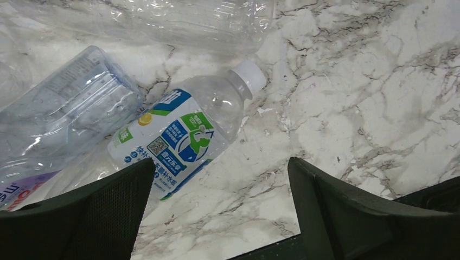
Looking at the white cap @ x=248, y=70 and the barcode @ x=157, y=145, the one lying farther from the gripper's fingertips is the white cap.
Side of the gripper the labelled bottle @ x=184, y=131 is on (as seen in the image): left
The way the white cap @ x=248, y=70 must go, vertically in the frame, to land at the labelled bottle @ x=184, y=131 is down.
